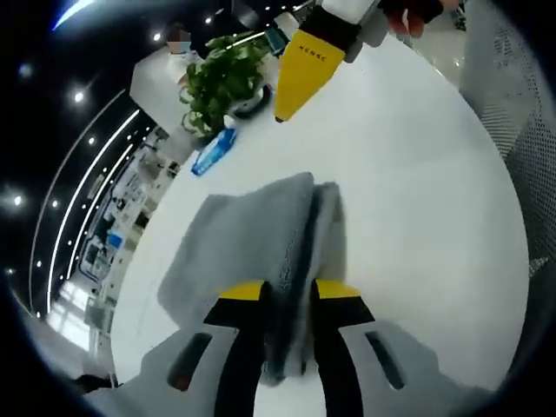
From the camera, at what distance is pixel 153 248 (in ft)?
1.57

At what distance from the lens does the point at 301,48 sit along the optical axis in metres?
0.07

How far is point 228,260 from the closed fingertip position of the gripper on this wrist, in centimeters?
5.2

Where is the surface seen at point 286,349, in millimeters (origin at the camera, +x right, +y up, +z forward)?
(1, -94, 91)

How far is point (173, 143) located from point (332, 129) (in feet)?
7.94

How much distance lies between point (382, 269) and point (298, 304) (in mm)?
63

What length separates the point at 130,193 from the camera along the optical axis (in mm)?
4156

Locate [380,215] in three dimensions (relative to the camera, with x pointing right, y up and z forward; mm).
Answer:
(77, -10, 134)

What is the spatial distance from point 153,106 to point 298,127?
422.4 centimetres

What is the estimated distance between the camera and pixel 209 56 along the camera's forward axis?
391 millimetres

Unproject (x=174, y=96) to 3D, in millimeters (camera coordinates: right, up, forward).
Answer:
(-2055, 1961, 2533)

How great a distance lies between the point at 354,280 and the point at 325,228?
4.7 cm

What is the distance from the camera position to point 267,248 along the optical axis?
0.441ft

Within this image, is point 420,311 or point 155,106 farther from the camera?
point 155,106

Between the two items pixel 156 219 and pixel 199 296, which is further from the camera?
pixel 156 219

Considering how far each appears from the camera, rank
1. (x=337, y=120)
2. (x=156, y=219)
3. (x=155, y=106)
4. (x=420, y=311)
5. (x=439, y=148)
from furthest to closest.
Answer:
(x=155, y=106)
(x=156, y=219)
(x=337, y=120)
(x=439, y=148)
(x=420, y=311)

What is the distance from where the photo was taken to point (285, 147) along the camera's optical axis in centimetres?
29.5

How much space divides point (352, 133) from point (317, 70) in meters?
0.16

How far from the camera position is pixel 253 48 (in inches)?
17.00

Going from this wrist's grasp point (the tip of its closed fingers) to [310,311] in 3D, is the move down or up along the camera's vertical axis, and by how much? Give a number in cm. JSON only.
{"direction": "down", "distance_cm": 1.9}

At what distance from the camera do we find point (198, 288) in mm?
145

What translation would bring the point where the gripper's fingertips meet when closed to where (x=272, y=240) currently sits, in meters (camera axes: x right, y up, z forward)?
(-0.007, 0.023, 0.012)

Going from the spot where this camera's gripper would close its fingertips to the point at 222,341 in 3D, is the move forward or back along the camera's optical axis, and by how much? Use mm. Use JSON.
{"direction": "back", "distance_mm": 71}

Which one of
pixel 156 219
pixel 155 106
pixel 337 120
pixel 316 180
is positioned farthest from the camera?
pixel 155 106

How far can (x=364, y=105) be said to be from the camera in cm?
23.5

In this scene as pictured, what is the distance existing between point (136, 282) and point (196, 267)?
553 millimetres
